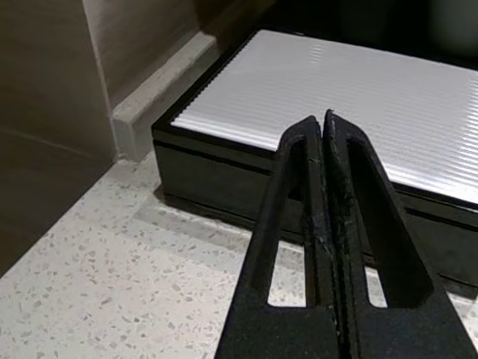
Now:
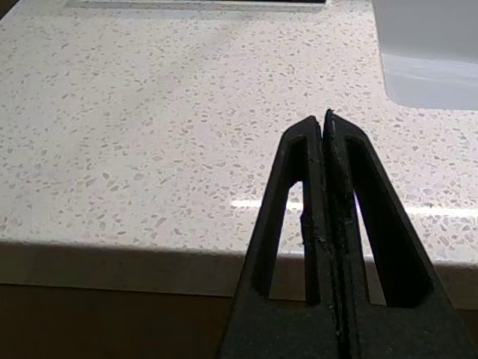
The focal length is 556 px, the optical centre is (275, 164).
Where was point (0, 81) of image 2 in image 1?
[6, 355]
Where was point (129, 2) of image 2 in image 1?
[213, 227]
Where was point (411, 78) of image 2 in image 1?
out of view
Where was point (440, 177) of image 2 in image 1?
out of view
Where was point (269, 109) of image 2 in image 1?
out of view
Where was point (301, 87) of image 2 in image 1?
out of view
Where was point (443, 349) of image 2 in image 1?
on the gripper
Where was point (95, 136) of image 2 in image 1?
out of view
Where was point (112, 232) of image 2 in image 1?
out of view
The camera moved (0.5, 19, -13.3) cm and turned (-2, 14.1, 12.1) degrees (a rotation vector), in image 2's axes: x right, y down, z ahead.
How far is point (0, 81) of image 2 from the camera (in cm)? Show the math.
Same point in image 1: (6, 355)
Lens distortion: small
Corrected for the turn = (6, 355) rotated by (2, -14.1, -12.1) degrees = (-128, 437)
Shift in y = 437 - 81 = 356 px
Pixels from centre = 437 - 164 = 273 px
Depth = (focal length * move down - pixels from centre * move ahead) / shift = (556 * 19 - 273 * (-13.3)) / 356 = (10564 - (-3630.9)) / 356 = 14194.9 / 356 = 39.9 cm
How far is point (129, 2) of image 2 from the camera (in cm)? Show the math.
Same point in image 1: (213, 227)
Lens distortion: small
Corrected for the turn = (213, 227) rotated by (2, -14.1, -12.1) degrees = (83, 238)
Shift in y = 238 - 2 = 236 px
Pixels from centre = 238 - 164 = 74 px
Depth = (focal length * move down - pixels from centre * move ahead) / shift = (556 * 19 - 74 * (-13.3)) / 236 = (10564 - (-984.2)) / 236 = 11548.2 / 236 = 48.9 cm
